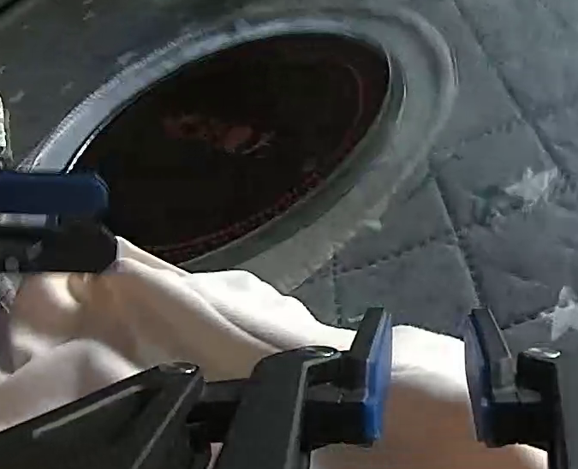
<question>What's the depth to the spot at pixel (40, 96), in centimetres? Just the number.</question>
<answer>54.8</answer>
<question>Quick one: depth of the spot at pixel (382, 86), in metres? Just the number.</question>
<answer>0.360</answer>
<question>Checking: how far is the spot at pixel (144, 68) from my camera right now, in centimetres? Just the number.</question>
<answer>50.2</answer>
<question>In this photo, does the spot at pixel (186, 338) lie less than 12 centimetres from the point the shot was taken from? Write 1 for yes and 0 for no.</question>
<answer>0</answer>
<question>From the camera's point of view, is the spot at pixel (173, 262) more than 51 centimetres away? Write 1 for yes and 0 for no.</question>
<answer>0</answer>
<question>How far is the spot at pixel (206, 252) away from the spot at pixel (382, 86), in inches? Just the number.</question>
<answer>5.6</answer>
